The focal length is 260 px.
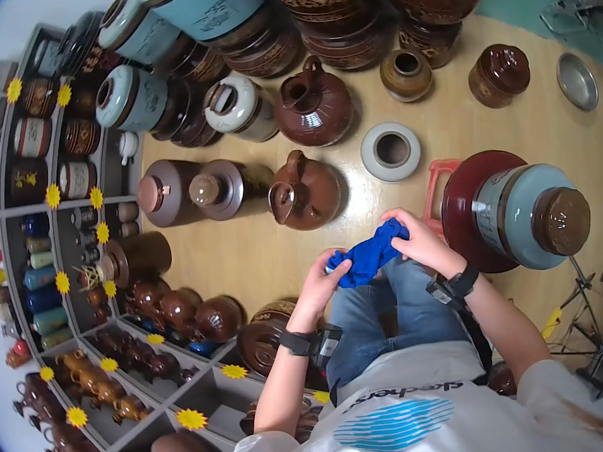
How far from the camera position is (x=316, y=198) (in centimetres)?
99.8

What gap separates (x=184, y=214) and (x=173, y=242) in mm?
603

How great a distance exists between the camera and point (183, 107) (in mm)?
1022

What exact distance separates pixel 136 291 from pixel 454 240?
6.383 feet

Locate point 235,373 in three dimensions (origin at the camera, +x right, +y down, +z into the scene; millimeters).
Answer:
(-340, 720, 1105)

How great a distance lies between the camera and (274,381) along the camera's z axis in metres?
0.338

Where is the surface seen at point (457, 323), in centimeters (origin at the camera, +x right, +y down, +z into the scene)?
(30.8, 20.0, 42.7)

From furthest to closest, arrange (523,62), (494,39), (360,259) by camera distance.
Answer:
(494,39), (523,62), (360,259)

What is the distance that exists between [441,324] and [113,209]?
6.407ft

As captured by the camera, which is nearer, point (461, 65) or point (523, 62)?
point (523, 62)

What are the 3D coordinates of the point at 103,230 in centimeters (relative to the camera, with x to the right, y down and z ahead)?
(-132.8, 3.3, 135.6)

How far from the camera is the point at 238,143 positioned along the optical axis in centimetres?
133.1

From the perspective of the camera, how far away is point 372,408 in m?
0.227

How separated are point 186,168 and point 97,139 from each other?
849 millimetres

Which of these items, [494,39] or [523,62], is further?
[494,39]

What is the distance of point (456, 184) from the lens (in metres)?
0.642

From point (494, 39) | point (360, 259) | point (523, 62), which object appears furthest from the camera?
point (494, 39)

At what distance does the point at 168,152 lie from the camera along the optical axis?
1.623 metres

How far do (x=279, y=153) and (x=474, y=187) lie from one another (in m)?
0.943

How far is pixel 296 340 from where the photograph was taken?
1.147 feet

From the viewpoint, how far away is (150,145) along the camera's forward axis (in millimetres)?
1588

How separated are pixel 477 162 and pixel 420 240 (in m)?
0.448

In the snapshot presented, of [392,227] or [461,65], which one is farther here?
[461,65]
